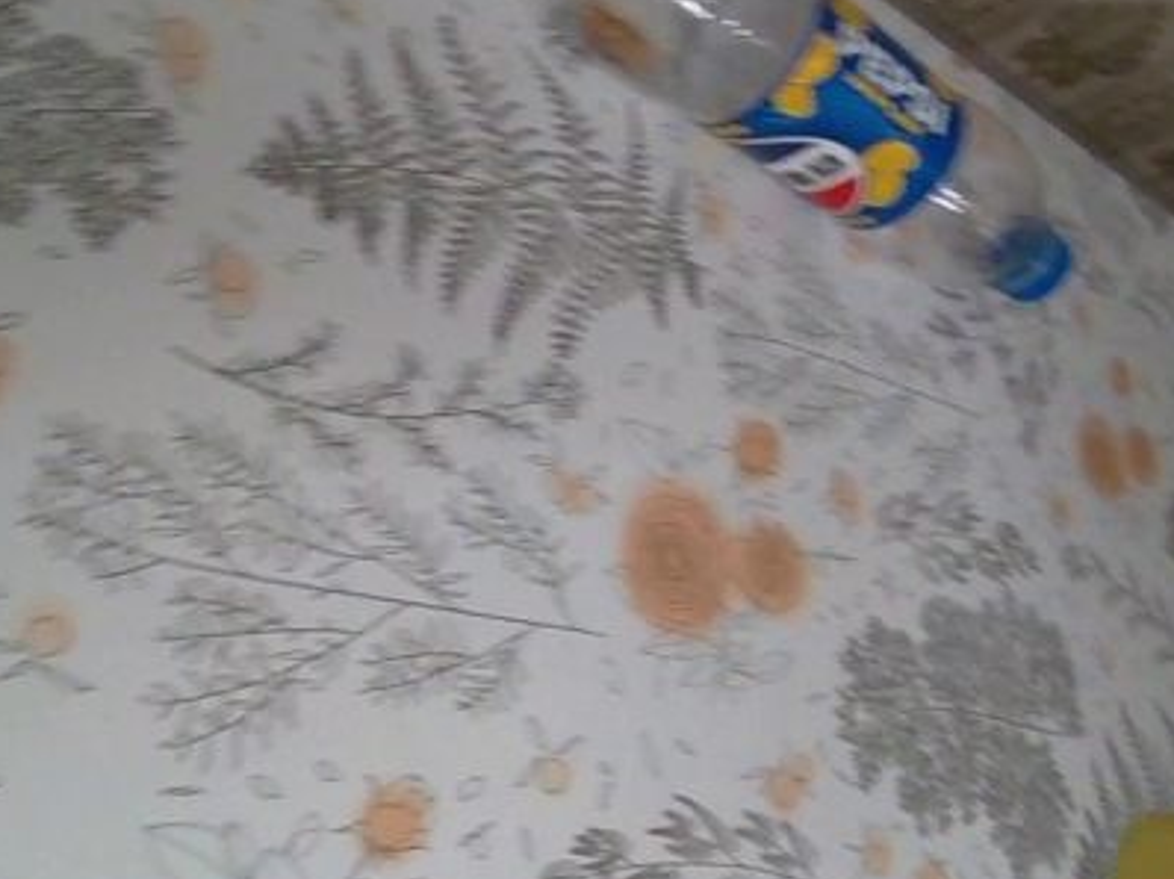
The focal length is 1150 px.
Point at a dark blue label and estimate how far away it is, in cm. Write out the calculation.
Position in the image: (862, 128)
Endpoints: (798, 191), (906, 51)
Size in pixels = √((906 - 798)² + (191 - 51)²) = 177 px
Real size ≈ 5.4 cm
Distance = focal length × real size / size in pixels = 1150 × 5.4 / 177 = 35.1 cm
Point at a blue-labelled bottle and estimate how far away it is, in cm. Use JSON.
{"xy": [712, 16], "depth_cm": 34.3}
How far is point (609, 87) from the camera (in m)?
0.37
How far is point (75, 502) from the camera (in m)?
0.24
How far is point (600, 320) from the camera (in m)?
0.34
